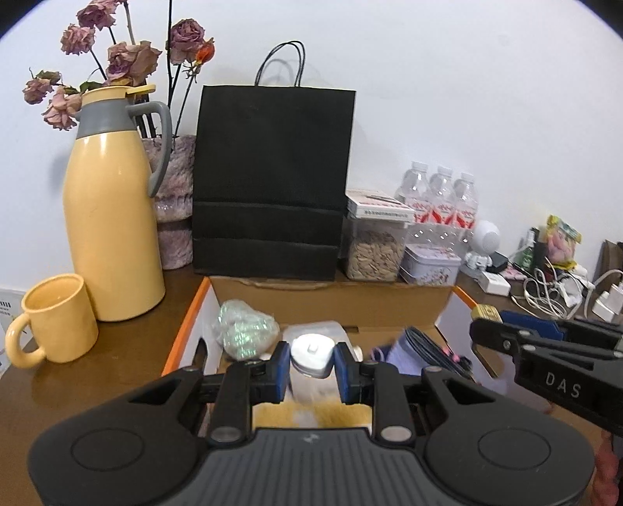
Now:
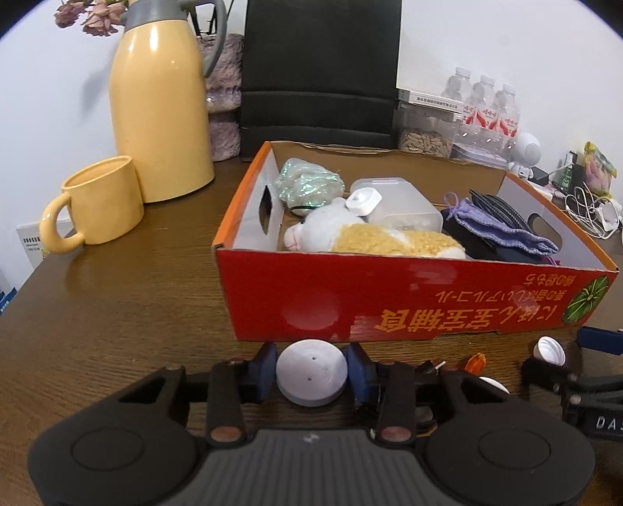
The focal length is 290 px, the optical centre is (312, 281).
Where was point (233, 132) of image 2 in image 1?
[185, 240]
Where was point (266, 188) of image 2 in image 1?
[200, 338]
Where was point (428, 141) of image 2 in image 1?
[378, 250]
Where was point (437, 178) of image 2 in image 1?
[379, 304]
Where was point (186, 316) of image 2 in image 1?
hidden
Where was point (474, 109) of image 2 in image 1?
[430, 205]
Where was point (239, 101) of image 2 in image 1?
[191, 210]
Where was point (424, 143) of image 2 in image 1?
[374, 253]
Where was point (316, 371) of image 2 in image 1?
out of view
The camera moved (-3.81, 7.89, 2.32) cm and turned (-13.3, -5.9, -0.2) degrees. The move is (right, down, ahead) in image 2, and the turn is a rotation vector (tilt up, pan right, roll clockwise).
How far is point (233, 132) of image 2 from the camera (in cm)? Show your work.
In image 1: (185, 240)
Lens distortion: too large to triangulate
Depth by eye: about 45.8 cm
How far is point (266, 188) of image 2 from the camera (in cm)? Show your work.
In image 1: (200, 338)
Lens distortion: too large to triangulate
Depth by eye: about 25.2 cm
